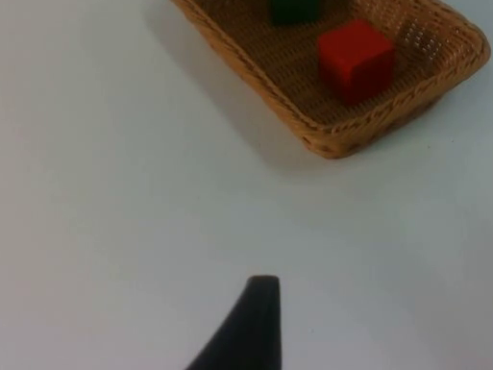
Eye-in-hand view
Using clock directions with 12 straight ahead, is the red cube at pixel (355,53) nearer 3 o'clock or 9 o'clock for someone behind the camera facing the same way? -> 3 o'clock
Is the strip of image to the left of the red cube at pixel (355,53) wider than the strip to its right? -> yes
